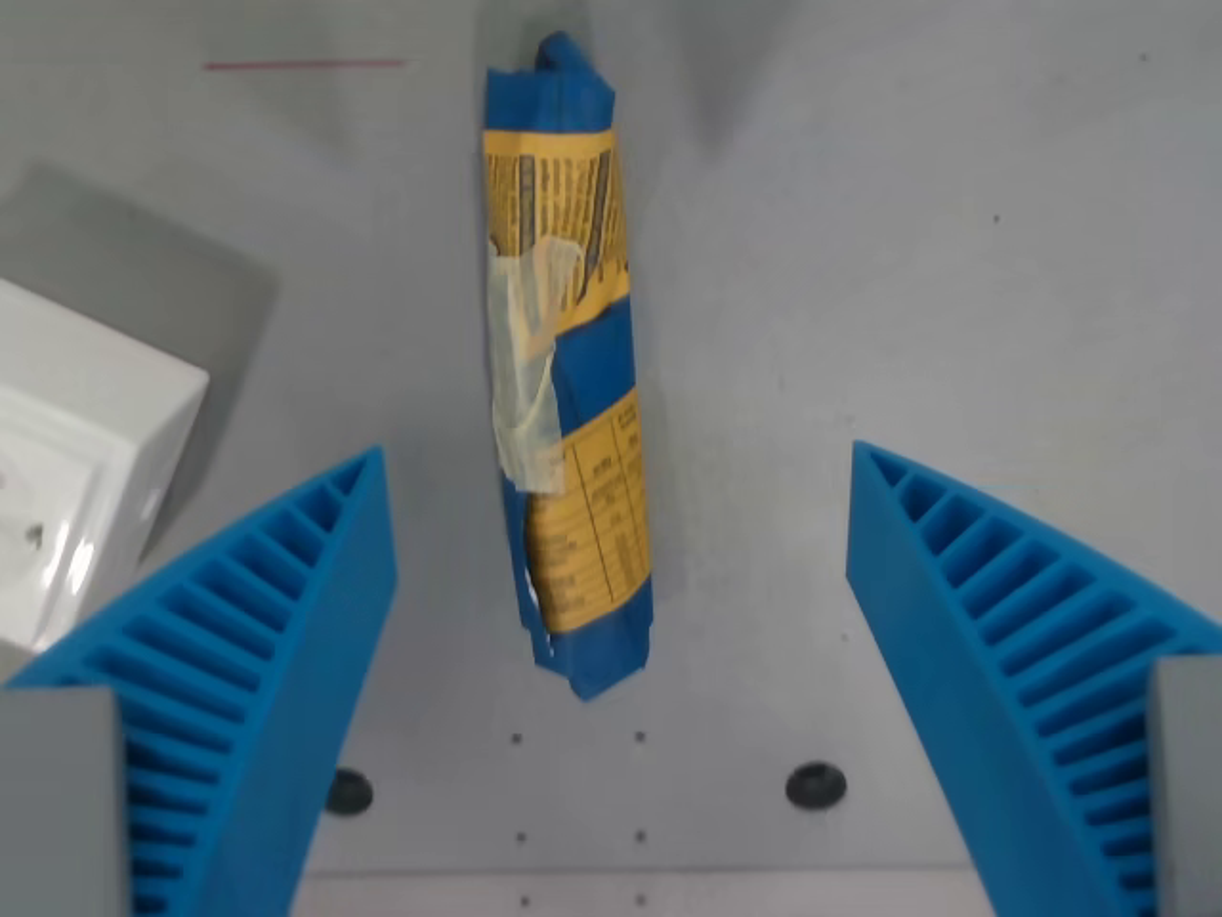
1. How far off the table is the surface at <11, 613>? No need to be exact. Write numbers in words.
Five centimetres
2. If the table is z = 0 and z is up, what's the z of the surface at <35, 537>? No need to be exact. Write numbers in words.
Five centimetres
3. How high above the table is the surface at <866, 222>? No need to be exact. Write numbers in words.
Zero centimetres
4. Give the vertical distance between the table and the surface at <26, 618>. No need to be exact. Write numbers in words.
Five centimetres
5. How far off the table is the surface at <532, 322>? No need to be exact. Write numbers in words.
Three centimetres
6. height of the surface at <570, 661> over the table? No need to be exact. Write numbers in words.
Four centimetres
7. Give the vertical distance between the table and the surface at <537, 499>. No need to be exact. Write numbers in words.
Four centimetres
